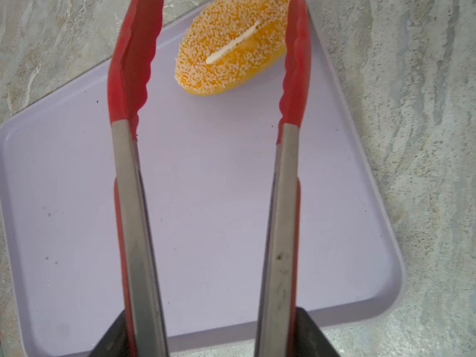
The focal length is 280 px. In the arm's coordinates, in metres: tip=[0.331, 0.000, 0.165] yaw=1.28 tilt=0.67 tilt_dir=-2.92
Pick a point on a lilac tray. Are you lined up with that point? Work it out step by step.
Lilac tray: at (202, 224)
Spot straight below the gripper: (273, 248)
Offset right in the picture ≈ -0.062 m
Offset up in the picture ≈ 0.018 m
Picture right, in the arm's axes = (cos(yaw), sin(yaw)) = (cos(1.28), sin(1.28)) = (0.287, 0.958)
Picture up, in the arm's axes = (-sin(yaw), cos(yaw)) = (-0.958, 0.287)
Move = offset right · picture right + offset up · picture up = -0.062 · (0.287, 0.958) + 0.018 · (-0.958, 0.287) = (-0.035, -0.054) m
Target = tip + move = (0.331, 0.000) + (-0.035, -0.054) = (0.296, -0.054) m
Length of the move = √((-0.035)² + (-0.054)²) = 0.064 m
Lined up (within 0.02 m)? 0.064 ≥ 0.02, so no
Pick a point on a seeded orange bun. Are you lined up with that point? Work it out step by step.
Seeded orange bun: at (232, 45)
Spot straight below the gripper: (273, 248)
Offset right in the picture ≈ -0.015 m
Offset up in the picture ≈ 0.140 m
Picture right, in the arm's axes = (cos(yaw), sin(yaw)) = (cos(1.28), sin(1.28)) = (0.287, 0.958)
Picture up, in the arm's axes = (-sin(yaw), cos(yaw)) = (-0.958, 0.287)
Move = offset right · picture right + offset up · picture up = -0.015 · (0.287, 0.958) + 0.140 · (-0.958, 0.287) = (-0.138, 0.026) m
Target = tip + move = (0.331, 0.000) + (-0.138, 0.026) = (0.193, 0.026) m
Length of the move = √((-0.138)² + 0.026²) = 0.140 m
Lined up (within 0.02 m)? 0.140 ≥ 0.02, so no
